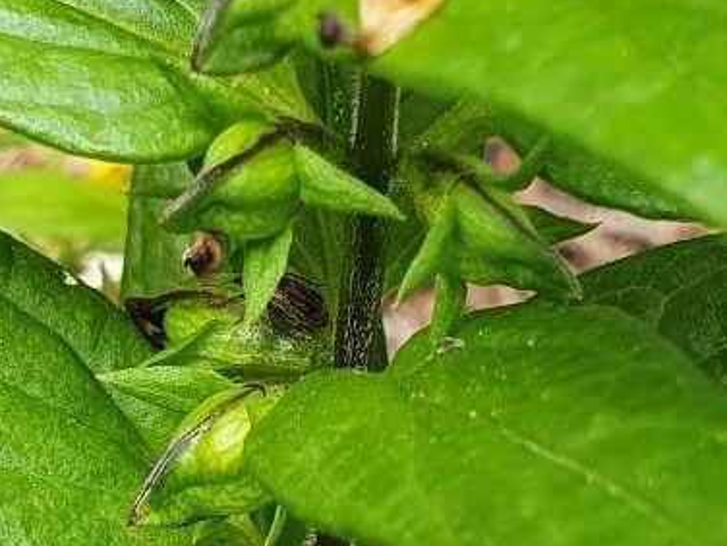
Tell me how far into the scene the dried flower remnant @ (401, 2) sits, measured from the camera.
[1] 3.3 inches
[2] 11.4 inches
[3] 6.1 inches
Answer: 3
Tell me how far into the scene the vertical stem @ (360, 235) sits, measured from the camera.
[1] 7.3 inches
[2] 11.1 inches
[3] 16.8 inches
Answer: 1
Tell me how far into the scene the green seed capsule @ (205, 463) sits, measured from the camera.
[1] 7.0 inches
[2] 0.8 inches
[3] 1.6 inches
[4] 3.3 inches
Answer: 1
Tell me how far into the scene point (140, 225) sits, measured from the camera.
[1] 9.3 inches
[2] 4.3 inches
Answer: 1
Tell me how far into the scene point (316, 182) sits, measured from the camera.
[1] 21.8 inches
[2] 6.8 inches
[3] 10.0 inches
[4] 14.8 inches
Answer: 2
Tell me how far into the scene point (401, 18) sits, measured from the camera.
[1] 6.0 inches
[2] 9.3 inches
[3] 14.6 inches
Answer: 1
